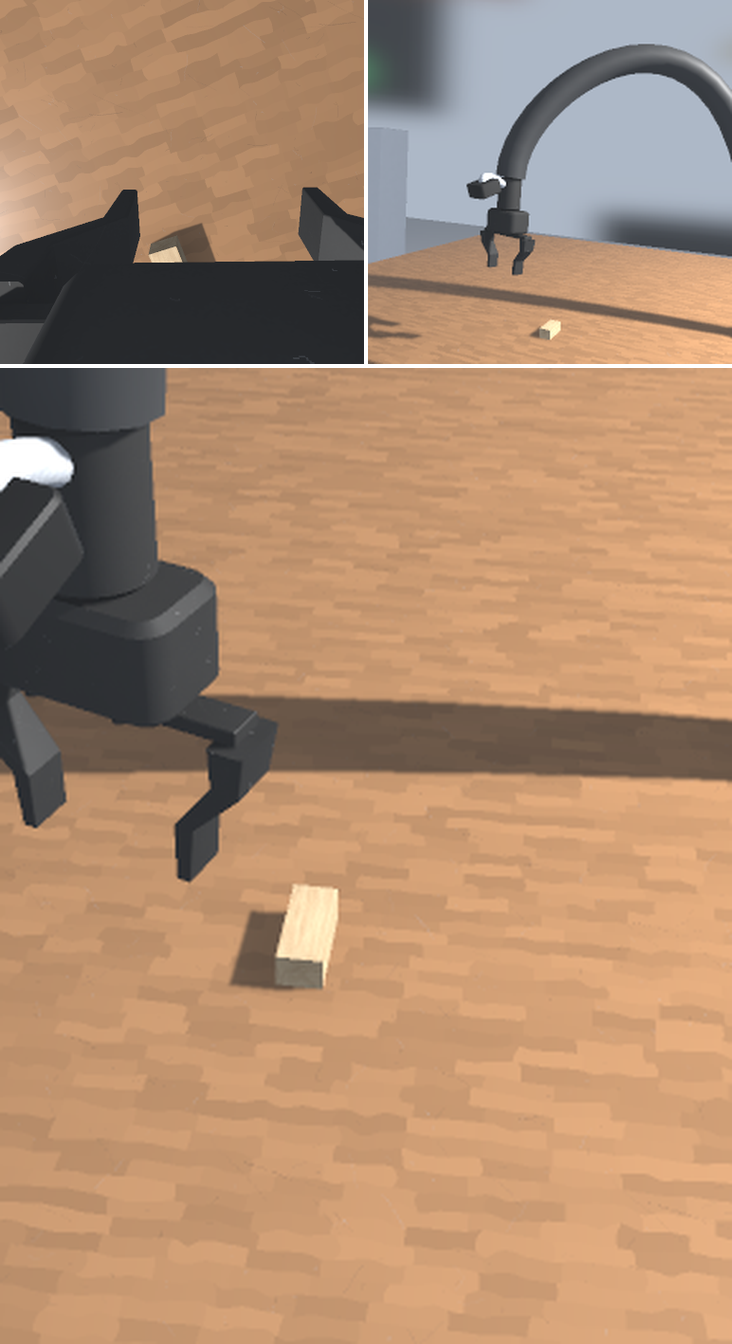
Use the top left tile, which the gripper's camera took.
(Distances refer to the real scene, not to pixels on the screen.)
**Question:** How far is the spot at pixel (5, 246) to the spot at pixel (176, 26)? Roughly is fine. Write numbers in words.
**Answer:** eight inches

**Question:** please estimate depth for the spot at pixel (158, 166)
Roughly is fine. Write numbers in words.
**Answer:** eleven inches

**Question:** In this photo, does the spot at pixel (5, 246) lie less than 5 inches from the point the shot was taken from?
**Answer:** no

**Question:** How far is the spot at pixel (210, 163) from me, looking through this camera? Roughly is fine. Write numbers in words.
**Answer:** eleven inches

